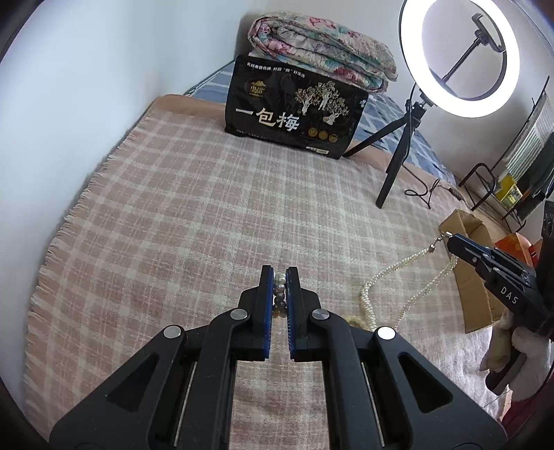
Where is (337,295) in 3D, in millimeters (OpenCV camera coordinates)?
(70, 90, 232)

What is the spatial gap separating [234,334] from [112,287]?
0.607 ft

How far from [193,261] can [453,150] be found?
2.25 m

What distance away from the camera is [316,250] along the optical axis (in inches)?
10.28

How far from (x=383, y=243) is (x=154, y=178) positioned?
348mm

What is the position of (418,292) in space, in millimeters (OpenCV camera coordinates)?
(215, 113, 261)

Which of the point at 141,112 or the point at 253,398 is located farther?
the point at 141,112

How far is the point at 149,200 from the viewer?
0.23m

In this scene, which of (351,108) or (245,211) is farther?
(351,108)

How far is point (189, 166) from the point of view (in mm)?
286

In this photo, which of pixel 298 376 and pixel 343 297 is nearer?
pixel 298 376

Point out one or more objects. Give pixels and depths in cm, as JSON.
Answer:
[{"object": "folded quilt", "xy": [322, 45], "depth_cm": 71.6}, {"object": "black snack bag", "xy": [291, 114], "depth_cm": 33.2}, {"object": "blanket", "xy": [173, 208], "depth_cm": 23.8}]

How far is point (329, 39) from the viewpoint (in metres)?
0.67

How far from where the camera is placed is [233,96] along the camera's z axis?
0.31m

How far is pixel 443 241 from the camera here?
355mm

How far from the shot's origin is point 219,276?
0.682 ft

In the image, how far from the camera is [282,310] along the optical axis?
4.19 inches

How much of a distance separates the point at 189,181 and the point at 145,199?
0.213 feet
